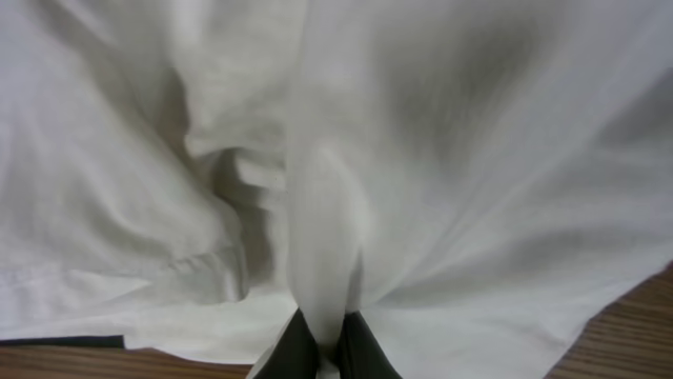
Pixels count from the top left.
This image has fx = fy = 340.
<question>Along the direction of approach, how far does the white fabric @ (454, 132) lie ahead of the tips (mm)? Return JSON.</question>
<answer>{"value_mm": 49}</answer>
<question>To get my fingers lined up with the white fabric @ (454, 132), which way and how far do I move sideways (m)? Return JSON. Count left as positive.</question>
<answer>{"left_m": -0.044}</answer>
